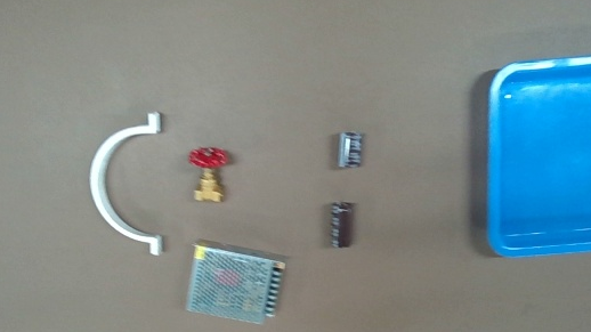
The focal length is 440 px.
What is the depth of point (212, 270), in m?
0.629
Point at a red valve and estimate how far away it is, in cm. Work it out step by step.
Position in the image: (204, 158)
Endpoints: (188, 158), (227, 158)
Size in pixels = 227 - 188 = 39 px
Physical size ≈ 5.2 cm
Depth = focal length × physical size / size in pixels = 440 × 5.2 / 39 = 58.7 cm
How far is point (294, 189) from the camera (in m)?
0.641
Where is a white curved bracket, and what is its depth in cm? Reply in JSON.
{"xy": [98, 170], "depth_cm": 62.0}
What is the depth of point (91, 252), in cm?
66.1
